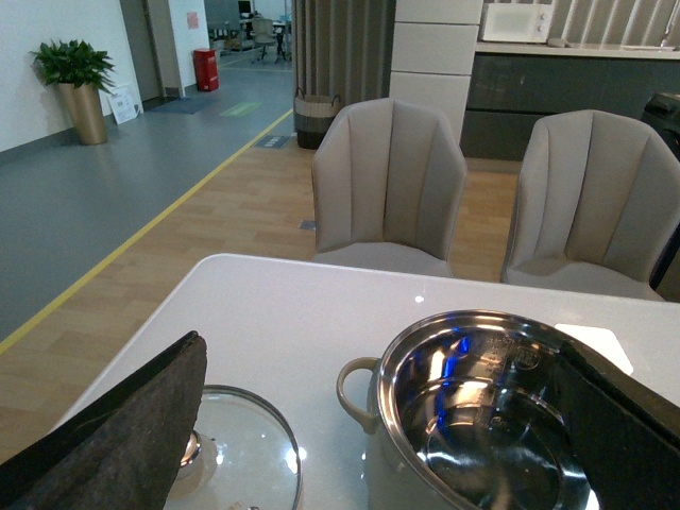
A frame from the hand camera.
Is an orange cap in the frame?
Nope.
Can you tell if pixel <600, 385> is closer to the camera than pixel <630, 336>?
Yep.
